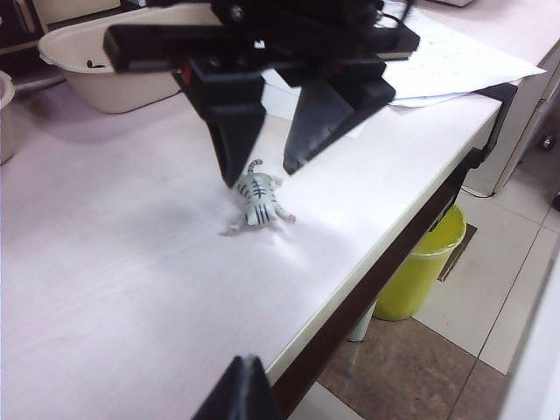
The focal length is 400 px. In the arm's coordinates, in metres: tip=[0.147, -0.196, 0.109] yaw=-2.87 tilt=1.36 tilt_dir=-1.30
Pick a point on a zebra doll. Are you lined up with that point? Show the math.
Zebra doll: pixel (258, 199)
Spot straight below the gripper: below the image
Error right in the image ≈ -0.011 m
Error up in the image ≈ 0.151 m
Image right, in the arm's axes = (cos(yaw), sin(yaw)) = (cos(-2.87), sin(-2.87)) = (-0.963, -0.268)
Image up, in the arm's axes = (-sin(yaw), cos(yaw)) = (0.268, -0.963)
Move = error right × image right + error up × image up = -0.011 × (-0.963, -0.268) + 0.151 × (0.268, -0.963) = (0.051, -0.142) m
Target = tip + move = (0.147, -0.196) + (0.051, -0.142) = (0.198, -0.338) m
Distance to move = √(0.051² + (-0.142)²) = 0.151 m
Lined up (within 0.02 m)? 0.151 ≥ 0.02, so no
